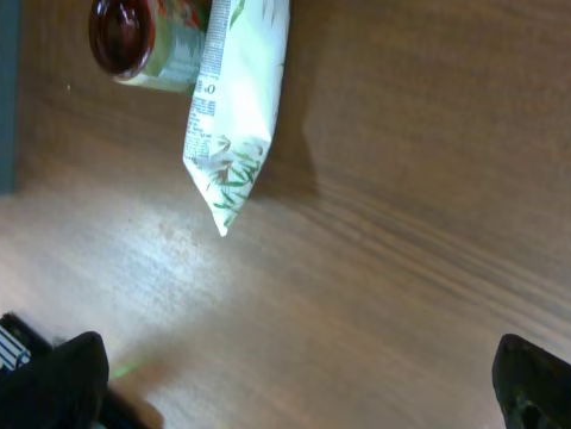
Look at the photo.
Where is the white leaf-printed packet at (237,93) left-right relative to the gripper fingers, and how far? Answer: left: 4.2 centimeters
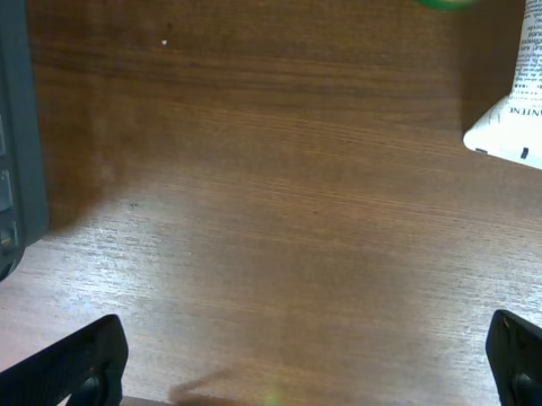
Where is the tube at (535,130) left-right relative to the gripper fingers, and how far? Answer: right: 12.7 centimeters
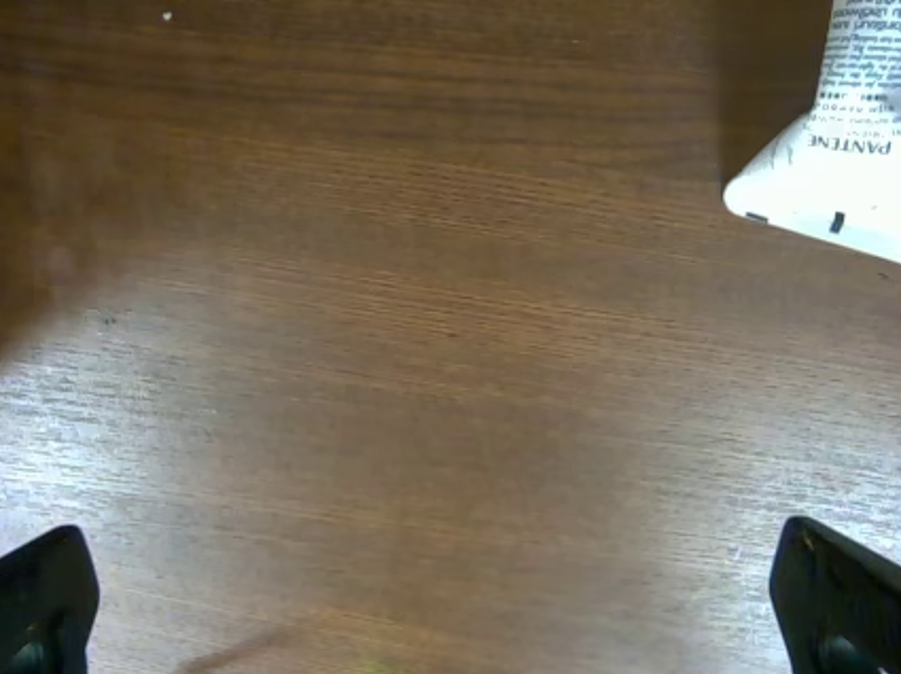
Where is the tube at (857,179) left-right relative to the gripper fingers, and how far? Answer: right: 12.6 centimeters
